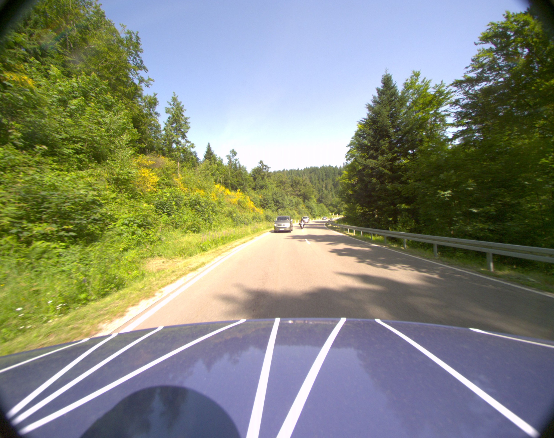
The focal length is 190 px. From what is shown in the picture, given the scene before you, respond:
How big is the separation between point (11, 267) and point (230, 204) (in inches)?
1381

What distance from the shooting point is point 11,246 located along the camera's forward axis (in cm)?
531

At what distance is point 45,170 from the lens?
7.30m

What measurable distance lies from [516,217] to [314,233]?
47.7 feet

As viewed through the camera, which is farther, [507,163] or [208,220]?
[208,220]

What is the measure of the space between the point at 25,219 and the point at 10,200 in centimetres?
63

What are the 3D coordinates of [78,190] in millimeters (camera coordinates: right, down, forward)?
(-8046, -1240, 7833)

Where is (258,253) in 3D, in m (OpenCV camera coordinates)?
(-0.96, 1.58, 9.66)

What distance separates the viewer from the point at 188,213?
17.5m

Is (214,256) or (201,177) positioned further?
(201,177)

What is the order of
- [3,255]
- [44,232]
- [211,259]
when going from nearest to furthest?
[3,255] → [44,232] → [211,259]

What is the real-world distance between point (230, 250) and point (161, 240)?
145 inches

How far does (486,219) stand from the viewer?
29.4ft

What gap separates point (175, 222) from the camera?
43.2 feet

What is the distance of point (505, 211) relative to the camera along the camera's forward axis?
8.44m

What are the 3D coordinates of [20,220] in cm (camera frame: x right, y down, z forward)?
(-781, -2, 590)

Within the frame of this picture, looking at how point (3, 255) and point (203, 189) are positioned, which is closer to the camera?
point (3, 255)

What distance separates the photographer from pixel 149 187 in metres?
11.9

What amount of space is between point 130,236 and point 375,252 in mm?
11167

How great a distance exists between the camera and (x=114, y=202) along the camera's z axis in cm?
1066

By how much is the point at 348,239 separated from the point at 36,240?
15536 millimetres

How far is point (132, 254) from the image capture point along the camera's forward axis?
8171 mm

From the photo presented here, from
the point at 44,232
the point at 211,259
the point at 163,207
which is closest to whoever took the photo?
the point at 44,232
